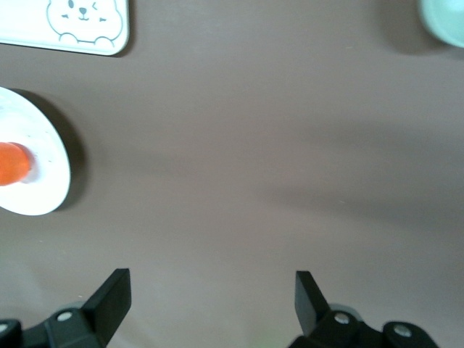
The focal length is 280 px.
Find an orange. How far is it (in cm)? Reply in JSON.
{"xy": [11, 164], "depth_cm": 45.1}
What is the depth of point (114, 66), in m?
0.406
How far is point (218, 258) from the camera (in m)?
0.499
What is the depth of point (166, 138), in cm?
43.3
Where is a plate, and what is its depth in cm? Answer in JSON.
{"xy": [47, 184], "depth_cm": 50.1}
